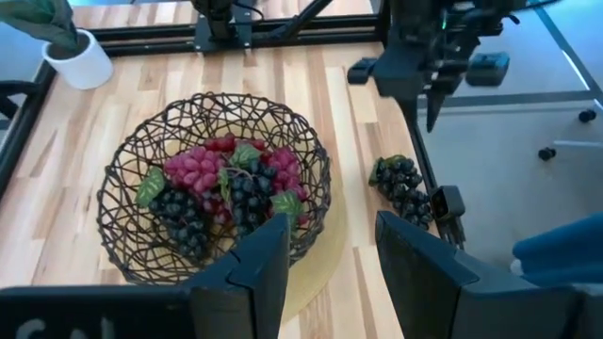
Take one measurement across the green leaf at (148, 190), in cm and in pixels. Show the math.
Physical size ≈ 5.8 cm
Opposite edges: (140, 206), (161, 170)
Size in pixels = √((161 - 140)² + (206 - 170)²) = 42 px
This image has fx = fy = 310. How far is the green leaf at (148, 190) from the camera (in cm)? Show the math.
Distance = focal length · physical size / size in pixels = 310 · 5.8 / 42 = 42.8 cm
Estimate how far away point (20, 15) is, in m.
0.482
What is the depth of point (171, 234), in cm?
43.3
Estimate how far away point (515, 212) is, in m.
1.349
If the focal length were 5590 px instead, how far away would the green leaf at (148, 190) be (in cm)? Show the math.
Distance = focal length · physical size / size in pixels = 5590 · 5.8 / 42 = 772.0 cm
